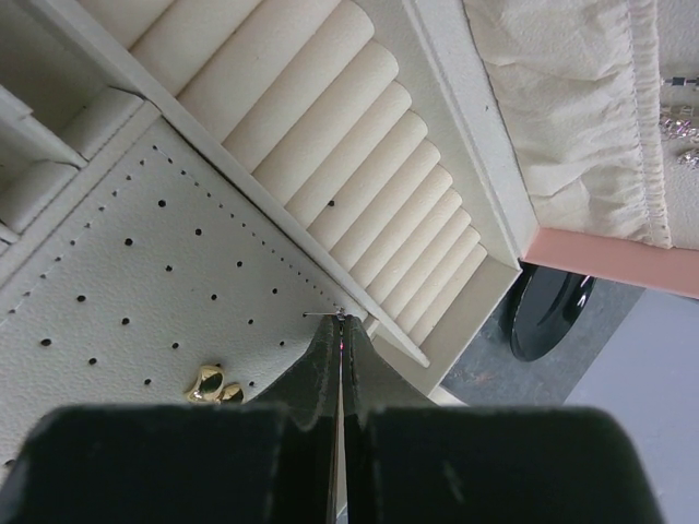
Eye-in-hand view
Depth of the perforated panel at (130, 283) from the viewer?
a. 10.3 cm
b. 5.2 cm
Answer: a.
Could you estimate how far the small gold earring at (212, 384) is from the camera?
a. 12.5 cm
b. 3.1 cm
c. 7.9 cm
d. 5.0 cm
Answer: a.
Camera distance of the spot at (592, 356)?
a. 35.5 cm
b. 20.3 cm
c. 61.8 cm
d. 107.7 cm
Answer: c.
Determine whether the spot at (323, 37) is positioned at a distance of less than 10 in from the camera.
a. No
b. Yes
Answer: b.
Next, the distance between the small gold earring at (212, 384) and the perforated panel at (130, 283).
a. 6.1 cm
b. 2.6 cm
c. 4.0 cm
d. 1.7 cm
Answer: c.
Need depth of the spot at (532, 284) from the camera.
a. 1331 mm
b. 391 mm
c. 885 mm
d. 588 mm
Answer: b.
